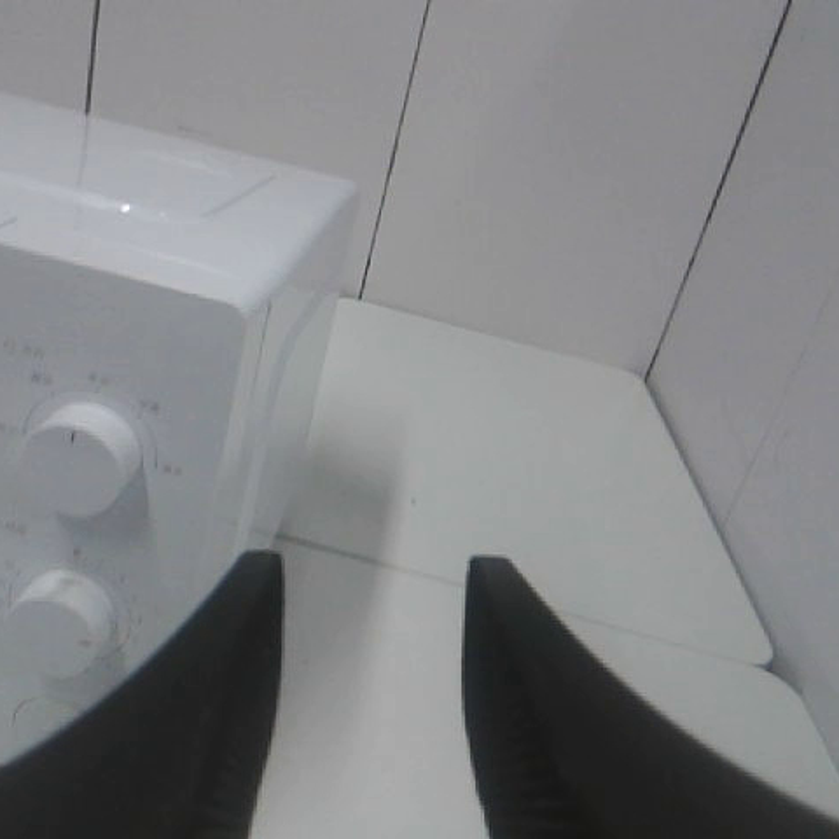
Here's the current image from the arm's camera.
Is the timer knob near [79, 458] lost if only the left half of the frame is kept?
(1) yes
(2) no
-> (2) no
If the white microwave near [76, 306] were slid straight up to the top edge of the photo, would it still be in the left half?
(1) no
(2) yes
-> (2) yes
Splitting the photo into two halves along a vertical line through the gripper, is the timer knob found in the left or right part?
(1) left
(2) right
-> (1) left
